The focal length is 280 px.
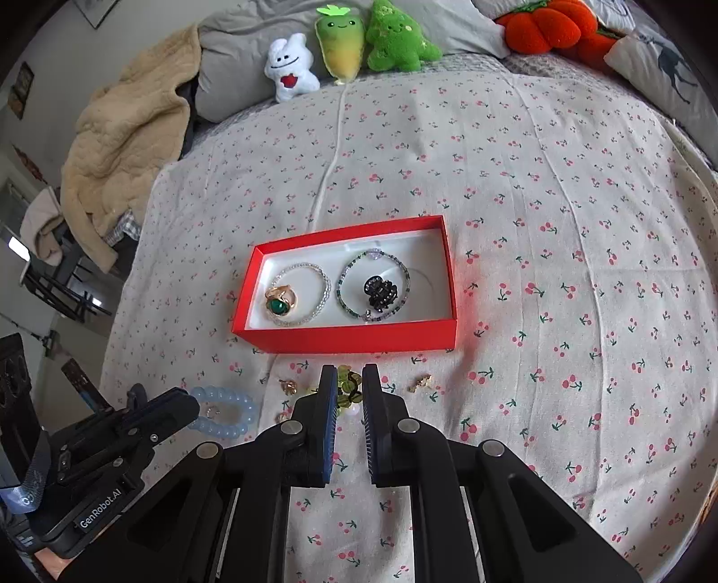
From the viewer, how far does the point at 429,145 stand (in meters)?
0.309

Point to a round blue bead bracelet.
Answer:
[227, 413]

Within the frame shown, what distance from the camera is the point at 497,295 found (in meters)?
0.211

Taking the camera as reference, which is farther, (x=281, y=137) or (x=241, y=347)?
(x=281, y=137)

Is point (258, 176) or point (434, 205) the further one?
point (258, 176)

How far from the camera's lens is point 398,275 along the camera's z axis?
0.722ft

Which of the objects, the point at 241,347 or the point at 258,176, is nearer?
the point at 241,347

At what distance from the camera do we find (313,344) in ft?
0.728

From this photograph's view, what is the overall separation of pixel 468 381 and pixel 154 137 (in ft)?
3.437

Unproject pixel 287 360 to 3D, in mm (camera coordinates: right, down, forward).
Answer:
(-60, 54, 252)

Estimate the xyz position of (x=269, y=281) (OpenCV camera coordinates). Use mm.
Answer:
(-79, -20, 257)

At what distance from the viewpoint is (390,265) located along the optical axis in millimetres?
226

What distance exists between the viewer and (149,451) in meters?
0.109

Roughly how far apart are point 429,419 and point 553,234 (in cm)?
21.2

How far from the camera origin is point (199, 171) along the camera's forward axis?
1.649 feet

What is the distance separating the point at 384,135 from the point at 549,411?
1.275 ft

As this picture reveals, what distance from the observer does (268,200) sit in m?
0.367

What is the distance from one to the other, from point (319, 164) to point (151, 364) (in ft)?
1.292
